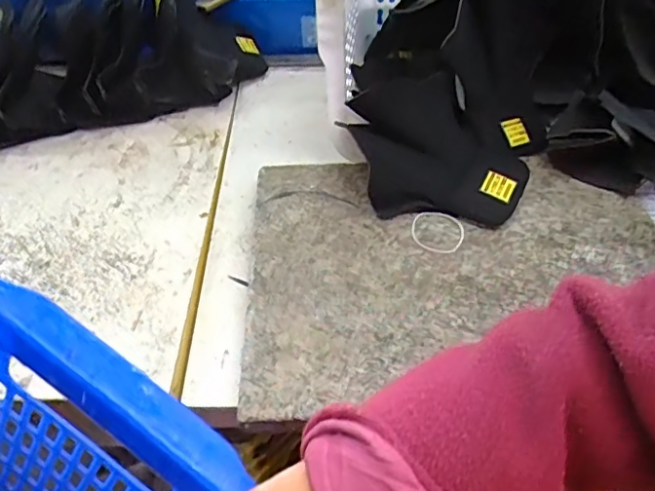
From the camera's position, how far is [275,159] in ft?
2.214

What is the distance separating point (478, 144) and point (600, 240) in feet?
0.509

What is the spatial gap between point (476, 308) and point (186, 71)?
0.484 metres

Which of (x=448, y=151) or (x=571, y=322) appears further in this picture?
(x=448, y=151)

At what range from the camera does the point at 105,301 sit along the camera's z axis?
1.676ft

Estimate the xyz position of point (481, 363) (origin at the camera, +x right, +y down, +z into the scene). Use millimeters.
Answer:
(77, 59, 280)

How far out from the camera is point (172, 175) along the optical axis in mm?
643

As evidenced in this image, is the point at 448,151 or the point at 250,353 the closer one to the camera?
the point at 250,353

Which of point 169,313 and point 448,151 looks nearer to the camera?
point 169,313

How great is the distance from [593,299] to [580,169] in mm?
355

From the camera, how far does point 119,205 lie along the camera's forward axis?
1.996ft

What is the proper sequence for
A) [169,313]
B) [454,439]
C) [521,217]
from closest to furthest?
1. [454,439]
2. [169,313]
3. [521,217]

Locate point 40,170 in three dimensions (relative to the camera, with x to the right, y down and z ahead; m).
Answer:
(-0.336, -0.087, 0.655)

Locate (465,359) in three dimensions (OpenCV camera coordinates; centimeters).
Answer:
(7.1, 5.9, 28.8)

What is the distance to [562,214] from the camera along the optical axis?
1.819ft

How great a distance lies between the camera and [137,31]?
684mm

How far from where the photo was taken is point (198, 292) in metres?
0.526

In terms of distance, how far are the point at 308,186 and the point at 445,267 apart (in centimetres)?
17.1

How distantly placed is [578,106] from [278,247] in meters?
0.406

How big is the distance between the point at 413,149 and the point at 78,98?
0.412 meters

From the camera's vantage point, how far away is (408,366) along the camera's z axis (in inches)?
17.61

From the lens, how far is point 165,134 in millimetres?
706

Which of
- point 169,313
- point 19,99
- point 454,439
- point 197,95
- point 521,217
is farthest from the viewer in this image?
point 197,95
